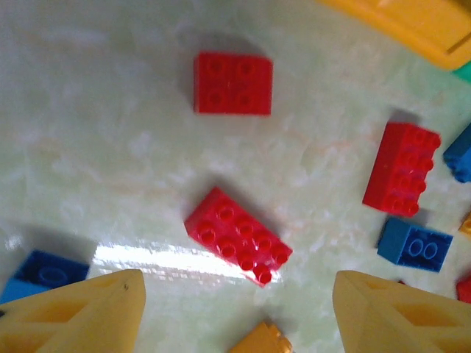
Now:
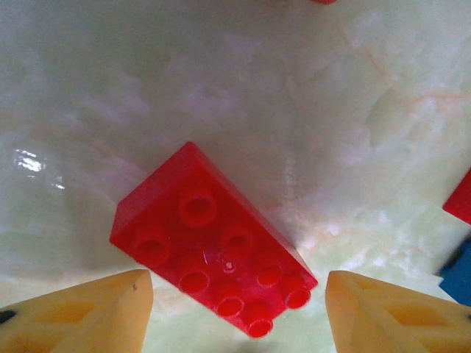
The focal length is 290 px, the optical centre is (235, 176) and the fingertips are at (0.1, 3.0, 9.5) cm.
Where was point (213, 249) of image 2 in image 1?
[235, 234]
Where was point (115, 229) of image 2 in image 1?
[190, 230]
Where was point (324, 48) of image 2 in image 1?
[271, 133]
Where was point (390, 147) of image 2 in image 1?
[318, 174]
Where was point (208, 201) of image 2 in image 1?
[230, 210]
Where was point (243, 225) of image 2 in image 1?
[247, 220]
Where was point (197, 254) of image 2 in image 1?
[227, 237]
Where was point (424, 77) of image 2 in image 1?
[325, 137]
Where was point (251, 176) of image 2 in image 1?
[248, 199]
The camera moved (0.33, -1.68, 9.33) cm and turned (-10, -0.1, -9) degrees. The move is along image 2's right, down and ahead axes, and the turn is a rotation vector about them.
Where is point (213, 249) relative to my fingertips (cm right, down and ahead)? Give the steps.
Same point in image 1: (235, 234)
Lens distortion: small
With the camera's turn undone = (235, 234) rotated by (10, 0.1, 9) degrees = (231, 182)
Disparity in y = 182 - 249 = -67 px
Pixels from centre = 182 - 176 = 6 px
Depth = (focal length × move down - pixels from centre × move ahead) / disparity = (290 × (-1.68) - 6 × 9.33) / (-67) = (-487.2 - 55.98) / (-67) = -543.18 / (-67) = 8.1 cm
Right of the camera = (x - centre x) × depth / focal length = (213 - 235) × 8.1 / 290 = -0.6 cm
Down from the camera = (y - centre y) × depth / focal length = (249 - 176) × 8.1 / 290 = 2.0 cm
From the fingertips = (right, down, depth) - fingertips = (-0.6, 2.0, 8.1) - (0.1, 3.0, 9.5) = (-0.7, -1.0, -1.4) cm
Is that point where the fingertips would close? maybe
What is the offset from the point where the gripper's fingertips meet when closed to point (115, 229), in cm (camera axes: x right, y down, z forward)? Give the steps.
Same point in image 1: (190, 230)
Lens distortion: small
With the camera's turn undone = (190, 230) rotated by (10, 0.1, 9) degrees = (187, 171)
Disparity in x = 187 - 115 = 72 px
Pixels from centre = 187 - 235 = -48 px
Depth = (focal length × move right - pixels from centre × move ahead) / disparity = (290 × 0.33 - (-48) × 9.33) / 72 = (95.7 - (-447.84)) / 72 = 543.54 / 72 = 7.5 cm
Right of the camera = (x - centre x) × depth / focal length = (115 - 235) × 7.5 / 290 = -3.1 cm
Down from the camera = (y - centre y) × depth / focal length = (229 - 176) × 7.5 / 290 = 1.4 cm
From the fingertips = (right, down, depth) - fingertips = (-3.1, 1.4, 7.5) - (0.1, 3.0, 9.5) = (-3.2, -1.6, -2.0) cm
Is that point where the fingertips would close? no
